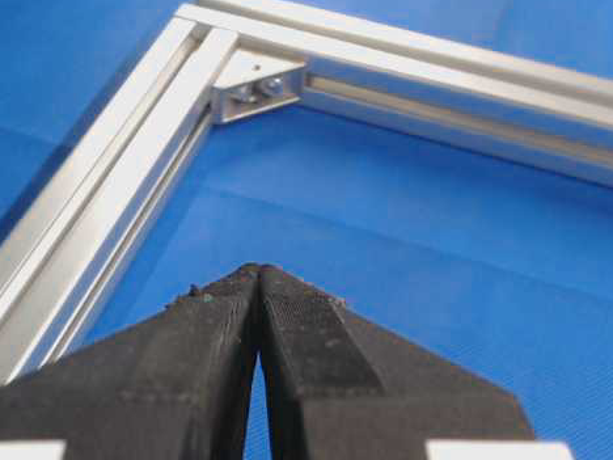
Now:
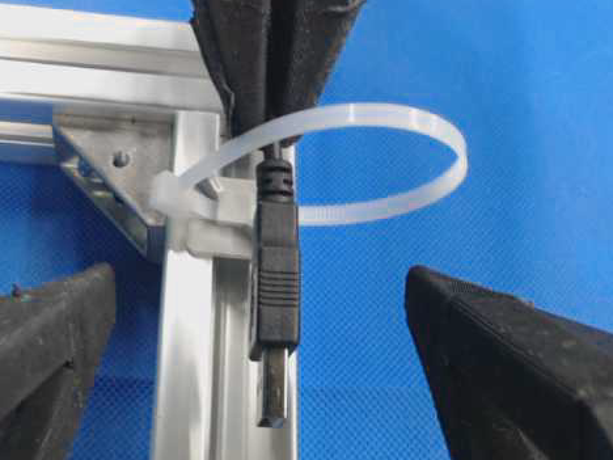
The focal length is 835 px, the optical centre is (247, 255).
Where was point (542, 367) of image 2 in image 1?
on the gripper
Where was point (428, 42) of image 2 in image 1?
out of view
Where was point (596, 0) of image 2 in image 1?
out of view
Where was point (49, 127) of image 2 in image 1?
out of view
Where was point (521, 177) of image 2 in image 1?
out of view
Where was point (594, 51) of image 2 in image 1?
out of view
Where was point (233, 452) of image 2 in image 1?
out of view
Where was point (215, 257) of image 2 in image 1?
out of view
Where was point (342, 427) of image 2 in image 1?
out of view
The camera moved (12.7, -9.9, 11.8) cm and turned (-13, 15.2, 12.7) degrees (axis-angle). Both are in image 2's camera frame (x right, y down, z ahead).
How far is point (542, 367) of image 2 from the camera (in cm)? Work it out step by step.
In image 1: it moves with the camera, so can't triangulate
Depth by eye ≈ 9.7 cm
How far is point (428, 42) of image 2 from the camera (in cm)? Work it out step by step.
In image 1: out of view, so can't triangulate
Depth by eye ≈ 26.5 cm
